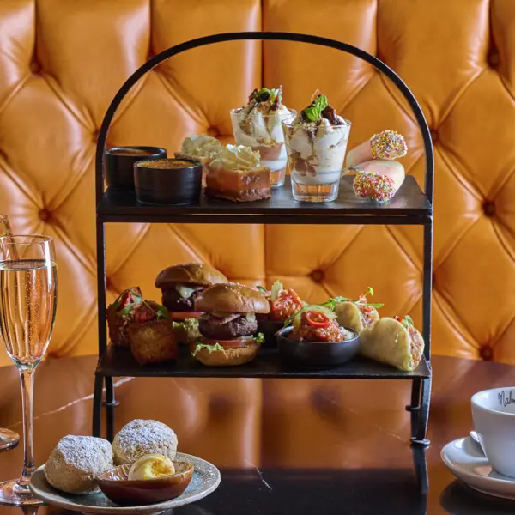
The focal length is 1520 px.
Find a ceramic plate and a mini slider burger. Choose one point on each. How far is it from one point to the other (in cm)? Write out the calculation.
Ceramic plate: at (106, 505), depth ≈ 124.8 cm
Mini slider burger: at (228, 324), depth ≈ 144.5 cm
Offset across the image ≈ 17.0 cm
Depth offset = 144.5 - 124.8 = 19.7 cm
Distance = √(offset across the image² + depth offset²) = √(17.0² + 19.7²) = 26.0 cm
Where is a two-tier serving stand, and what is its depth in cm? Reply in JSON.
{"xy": [268, 214], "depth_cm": 140.1}
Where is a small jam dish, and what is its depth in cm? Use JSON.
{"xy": [145, 486], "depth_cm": 122.9}
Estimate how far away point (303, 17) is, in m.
1.87
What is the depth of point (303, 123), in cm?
140.6
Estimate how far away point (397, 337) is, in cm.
143.4
